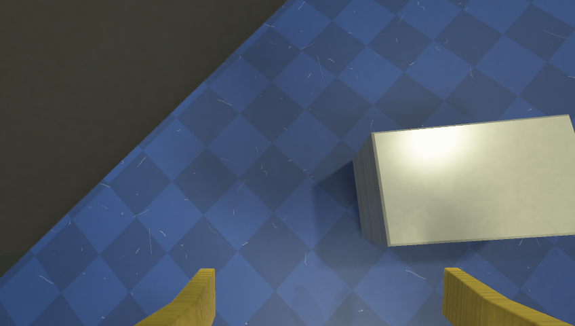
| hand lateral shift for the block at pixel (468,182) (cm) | 5.7 right |
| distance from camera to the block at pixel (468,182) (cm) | 10.3 |
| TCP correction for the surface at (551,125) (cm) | 9.2 right; 5.8 up |
